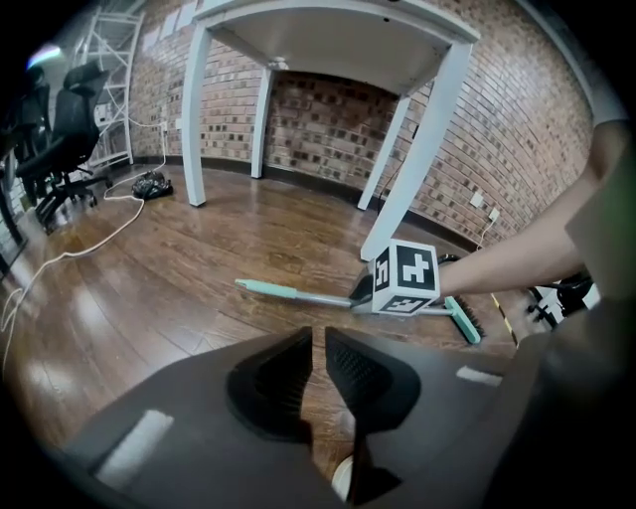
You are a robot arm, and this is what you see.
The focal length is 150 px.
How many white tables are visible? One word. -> One
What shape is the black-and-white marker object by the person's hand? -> A cube
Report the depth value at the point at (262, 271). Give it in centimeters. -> Roughly 38.1 centimeters
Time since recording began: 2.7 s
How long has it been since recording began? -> 2.7 seconds
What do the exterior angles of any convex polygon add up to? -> They add up to 360 degrees, taking one at each vertex.
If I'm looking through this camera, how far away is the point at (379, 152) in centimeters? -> Roughly 75.4 centimeters
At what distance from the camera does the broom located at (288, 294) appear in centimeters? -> Roughly 29.5 centimeters
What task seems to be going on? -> Someone seems to be handling a brush or broom near the floor under a table.
